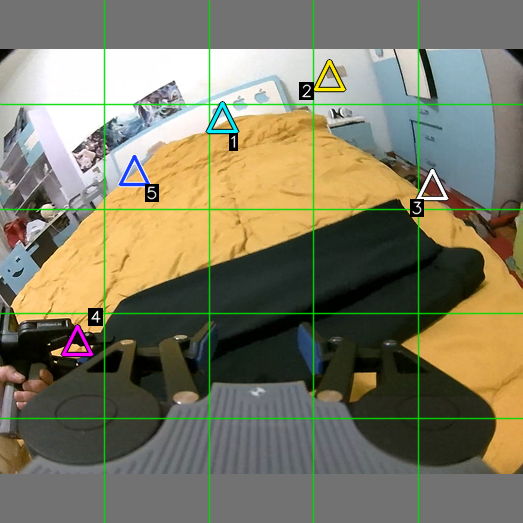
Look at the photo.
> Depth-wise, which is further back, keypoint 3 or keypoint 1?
keypoint 1
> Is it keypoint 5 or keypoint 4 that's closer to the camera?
keypoint 4
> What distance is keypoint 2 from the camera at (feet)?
4.6
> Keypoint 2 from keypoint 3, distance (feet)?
3.7
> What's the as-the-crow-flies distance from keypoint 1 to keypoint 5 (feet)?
2.5
